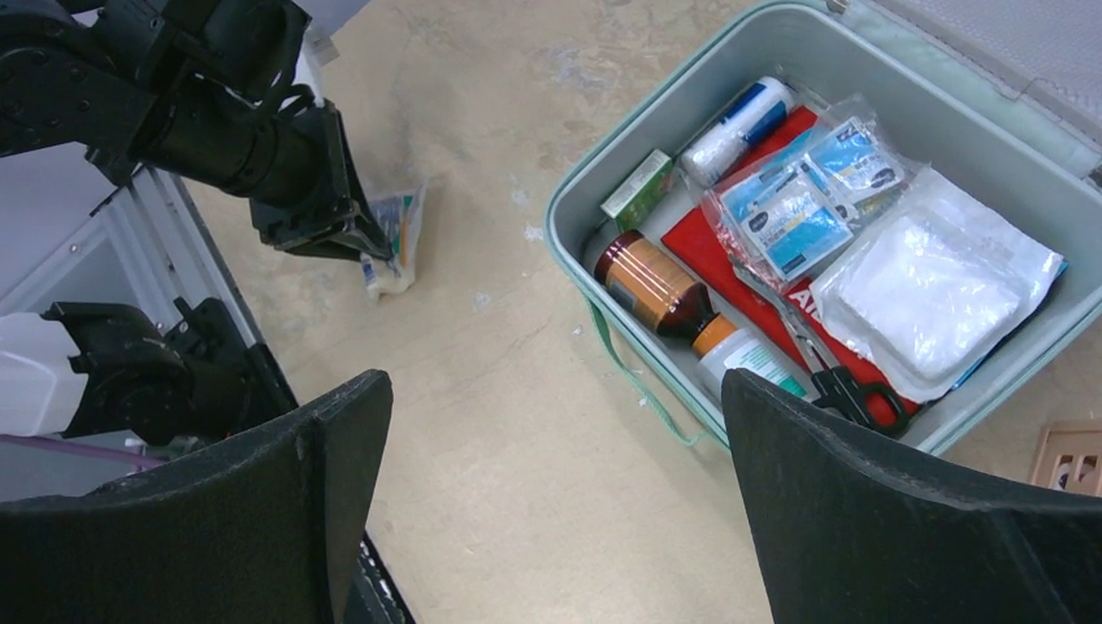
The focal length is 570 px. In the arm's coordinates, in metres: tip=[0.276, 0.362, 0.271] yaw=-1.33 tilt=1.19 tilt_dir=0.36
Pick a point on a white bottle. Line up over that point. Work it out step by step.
White bottle: pixel (728, 347)
Spot straight below the gripper: (668, 440)
Offset right in the picture: about 0.044 m
Offset up in the picture: about 0.051 m
Picture right, in the arm's axes = (cos(yaw), sin(yaw)) = (cos(-1.33), sin(-1.33)) = (0.238, -0.971)
Picture up, in the arm's axes = (-sin(yaw), cos(yaw)) = (0.971, 0.238)
Move = offset right * picture right + offset up * picture up = 0.044 * (0.238, -0.971) + 0.051 * (0.971, 0.238) = (0.060, -0.031) m
Goal = tip + move = (0.276, 0.362) + (0.060, -0.031) = (0.336, 0.331) m
Distance to move = sqrt(0.060^2 + (-0.031)^2) = 0.068 m
Lined up before moving (within 0.02 m)? 0.068 >= 0.02, so no
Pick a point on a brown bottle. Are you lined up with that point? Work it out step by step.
Brown bottle: pixel (649, 282)
Spot straight below the gripper: (668, 440)
Offset right in the picture: about -0.001 m
Offset up in the picture: about 0.096 m
Picture right, in the arm's axes = (cos(yaw), sin(yaw)) = (cos(-1.33), sin(-1.33)) = (0.238, -0.971)
Picture up, in the arm's axes = (-sin(yaw), cos(yaw)) = (0.971, 0.238)
Move = offset right * picture right + offset up * picture up = -0.001 * (0.238, -0.971) + 0.096 * (0.971, 0.238) = (0.093, 0.024) m
Goal = tip + move = (0.276, 0.362) + (0.093, 0.024) = (0.369, 0.386) m
Distance to move = sqrt(0.093^2 + 0.024^2) = 0.096 m
Lined up (within 0.02 m)? 0.096 >= 0.02, so no
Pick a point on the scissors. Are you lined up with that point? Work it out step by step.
Scissors: pixel (844, 393)
Spot straight below the gripper: (668, 440)
Offset right in the picture: about 0.108 m
Offset up in the picture: about 0.023 m
Picture right, in the arm's axes = (cos(yaw), sin(yaw)) = (cos(-1.33), sin(-1.33)) = (0.238, -0.971)
Picture up, in the arm's axes = (-sin(yaw), cos(yaw)) = (0.971, 0.238)
Move = offset right * picture right + offset up * picture up = 0.108 * (0.238, -0.971) + 0.023 * (0.971, 0.238) = (0.048, -0.099) m
Goal = tip + move = (0.276, 0.362) + (0.048, -0.099) = (0.324, 0.263) m
Distance to move = sqrt(0.048^2 + (-0.099)^2) = 0.110 m
Lined up (within 0.02 m)? 0.110 >= 0.02, so no
